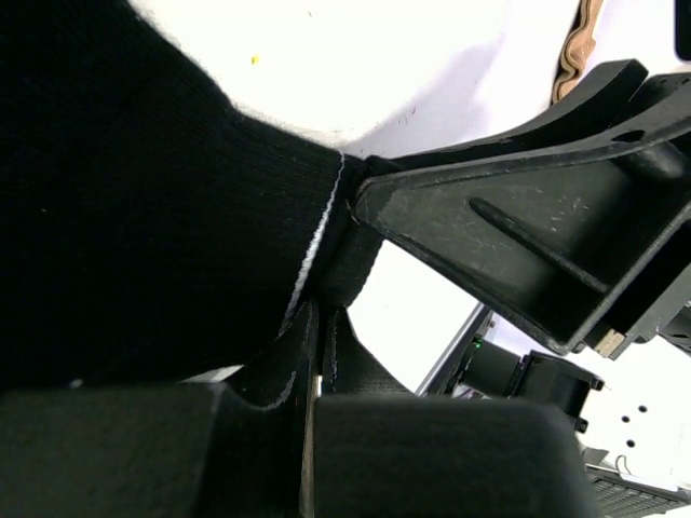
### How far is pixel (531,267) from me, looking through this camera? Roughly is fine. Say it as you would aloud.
Thirteen centimetres.

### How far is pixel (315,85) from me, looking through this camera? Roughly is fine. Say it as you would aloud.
Twelve centimetres.

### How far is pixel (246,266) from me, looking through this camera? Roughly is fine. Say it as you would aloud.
Eleven centimetres.

